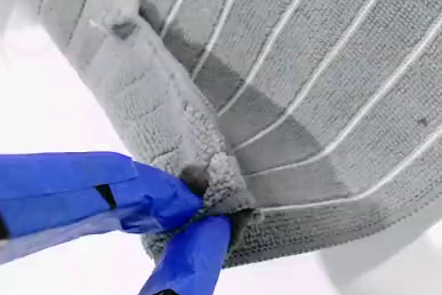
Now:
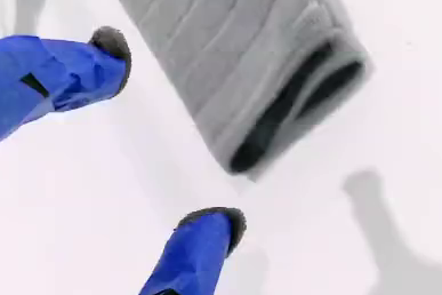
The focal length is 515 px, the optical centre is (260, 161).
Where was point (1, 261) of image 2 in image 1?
out of view
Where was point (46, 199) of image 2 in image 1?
[95, 277]
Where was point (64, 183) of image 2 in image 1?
[118, 255]
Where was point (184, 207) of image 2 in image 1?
[314, 273]
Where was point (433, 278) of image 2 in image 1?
out of view
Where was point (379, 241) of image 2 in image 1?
out of view
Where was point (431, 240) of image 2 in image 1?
out of view
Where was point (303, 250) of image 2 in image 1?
out of view
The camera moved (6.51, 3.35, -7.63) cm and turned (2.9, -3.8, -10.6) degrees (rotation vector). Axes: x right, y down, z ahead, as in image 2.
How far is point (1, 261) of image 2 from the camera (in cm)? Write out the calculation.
Same point in image 1: out of view, so can't triangulate
Depth by eye ≈ 38.1 cm
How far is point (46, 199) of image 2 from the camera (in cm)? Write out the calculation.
Same point in image 1: (95, 277)
Lens distortion: small
Corrected for the turn = (95, 277) rotated by (-2.9, 3.8, 10.6) degrees = (110, 273)
Shift in y = 273 - 199 = 74 px
Pixels from centre = 273 - 161 = 112 px
Depth = (focal length * move down - pixels from centre * move ahead) / shift = (515 * 3.35 - 112 * (-7.63)) / 74 = (1725.25 - (-854.56)) / 74 = 2579.81 / 74 = 34.9 cm
